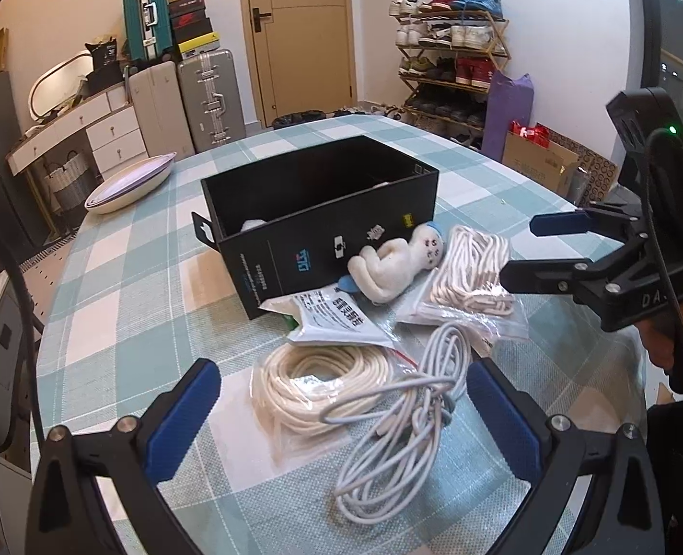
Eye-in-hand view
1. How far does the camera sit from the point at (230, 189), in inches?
Roughly 10.1 inches.
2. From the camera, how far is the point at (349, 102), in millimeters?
Approximately 2363 millimeters.
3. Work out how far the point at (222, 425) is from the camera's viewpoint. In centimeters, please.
Maybe 15.4 centimeters.
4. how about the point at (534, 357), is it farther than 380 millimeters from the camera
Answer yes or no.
No
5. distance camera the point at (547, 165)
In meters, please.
That's 0.927 meters.
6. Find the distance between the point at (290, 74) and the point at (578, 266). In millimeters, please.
~2513 millimeters
